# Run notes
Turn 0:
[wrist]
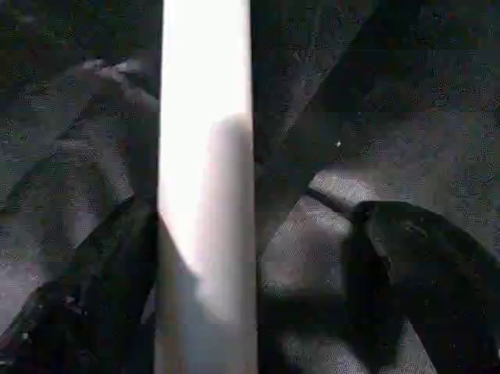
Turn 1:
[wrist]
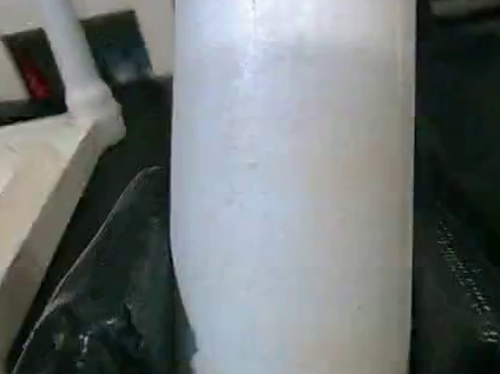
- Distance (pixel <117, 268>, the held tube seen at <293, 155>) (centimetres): 3
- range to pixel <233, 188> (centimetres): 7
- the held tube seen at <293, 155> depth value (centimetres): 7
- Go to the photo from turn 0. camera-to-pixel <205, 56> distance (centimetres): 9
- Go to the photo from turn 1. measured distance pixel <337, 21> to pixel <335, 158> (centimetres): 2
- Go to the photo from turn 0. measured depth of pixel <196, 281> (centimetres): 8
